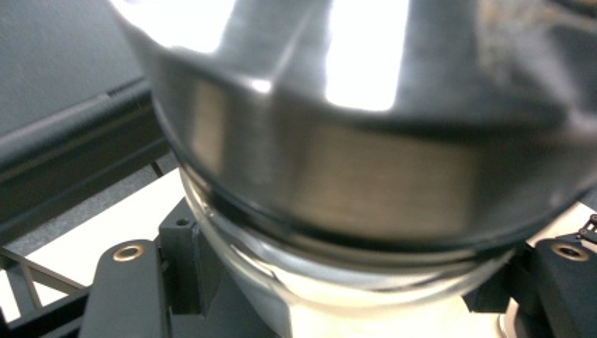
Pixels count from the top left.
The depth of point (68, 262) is 37.3cm.
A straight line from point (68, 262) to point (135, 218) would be 8.8cm long.
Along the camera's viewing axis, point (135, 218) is 41.2cm out.
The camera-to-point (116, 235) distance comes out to 39.6cm.
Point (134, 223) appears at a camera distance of 40.8cm.
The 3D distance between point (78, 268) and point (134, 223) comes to 7.9cm.
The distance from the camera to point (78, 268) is 36.9cm.
